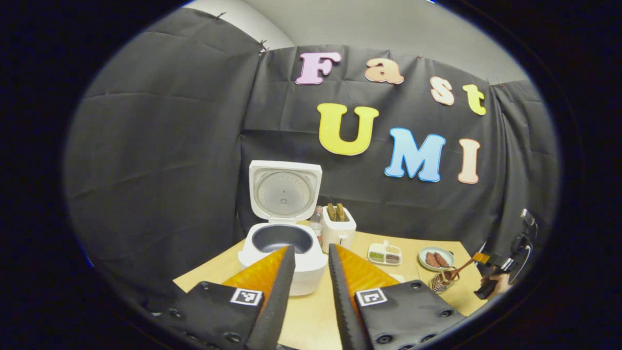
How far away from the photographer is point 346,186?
97.6cm

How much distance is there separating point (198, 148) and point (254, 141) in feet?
1.298

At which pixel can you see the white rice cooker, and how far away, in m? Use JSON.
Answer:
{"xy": [308, 268], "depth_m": 0.368}

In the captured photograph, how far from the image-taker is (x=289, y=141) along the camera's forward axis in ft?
3.295

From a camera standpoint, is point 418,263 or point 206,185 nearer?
point 418,263

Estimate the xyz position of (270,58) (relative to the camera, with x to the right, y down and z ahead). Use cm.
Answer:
(-32.8, -104.8, 99.2)

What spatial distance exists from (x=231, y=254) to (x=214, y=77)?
108.6 cm

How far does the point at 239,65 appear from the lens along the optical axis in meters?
0.846

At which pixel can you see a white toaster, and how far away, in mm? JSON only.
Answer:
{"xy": [339, 230], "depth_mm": 637}

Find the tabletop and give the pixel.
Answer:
[312,319]

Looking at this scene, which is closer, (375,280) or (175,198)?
(375,280)

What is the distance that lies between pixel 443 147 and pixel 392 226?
66.4 cm

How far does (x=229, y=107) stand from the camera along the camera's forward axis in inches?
35.41

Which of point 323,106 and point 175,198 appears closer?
point 175,198

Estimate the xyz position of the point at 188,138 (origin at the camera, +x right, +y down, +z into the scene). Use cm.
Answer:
(-63.6, -21.7, 67.4)

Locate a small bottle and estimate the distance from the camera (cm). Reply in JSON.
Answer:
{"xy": [317, 216], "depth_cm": 73.3}

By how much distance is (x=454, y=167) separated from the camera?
77.6 centimetres

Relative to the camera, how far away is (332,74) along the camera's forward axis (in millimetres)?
903

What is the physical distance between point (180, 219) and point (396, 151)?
4.196 feet

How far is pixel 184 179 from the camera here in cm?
68.8

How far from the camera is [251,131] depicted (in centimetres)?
104.5
